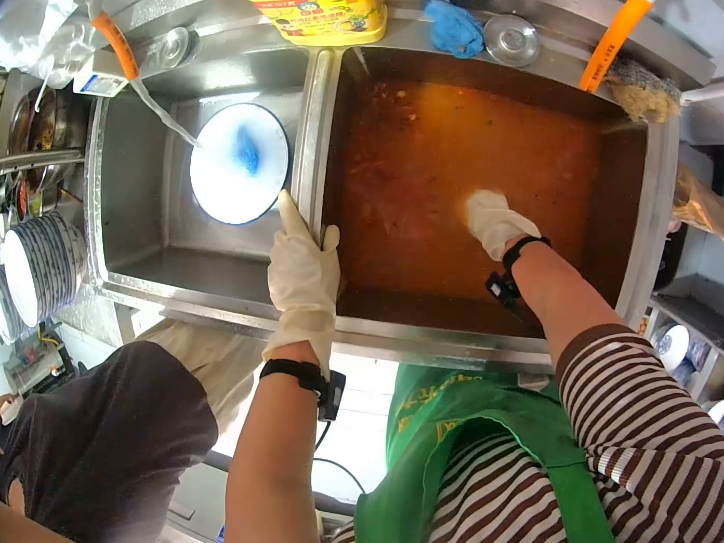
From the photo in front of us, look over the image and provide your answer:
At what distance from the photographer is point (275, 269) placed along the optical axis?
46.1cm

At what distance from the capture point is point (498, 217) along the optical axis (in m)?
0.53

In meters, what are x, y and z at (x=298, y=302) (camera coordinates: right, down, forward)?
(-0.088, 0.042, 0.436)

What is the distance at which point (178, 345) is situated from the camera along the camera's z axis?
0.50 meters

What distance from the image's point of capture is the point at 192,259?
30.12 inches

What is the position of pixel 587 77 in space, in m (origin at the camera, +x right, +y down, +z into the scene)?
(0.202, -0.187, 0.202)

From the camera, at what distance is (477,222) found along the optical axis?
21.80 inches

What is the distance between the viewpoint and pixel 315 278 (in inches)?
17.09

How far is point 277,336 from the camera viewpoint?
40.1 cm

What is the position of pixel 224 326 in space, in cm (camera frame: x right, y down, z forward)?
(-25.0, 9.6, 53.2)

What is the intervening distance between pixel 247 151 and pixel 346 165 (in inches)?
8.39

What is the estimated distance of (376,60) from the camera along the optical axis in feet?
1.68

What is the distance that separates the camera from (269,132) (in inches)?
22.77

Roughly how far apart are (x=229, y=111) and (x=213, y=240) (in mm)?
324

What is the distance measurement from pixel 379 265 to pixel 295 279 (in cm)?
18.9
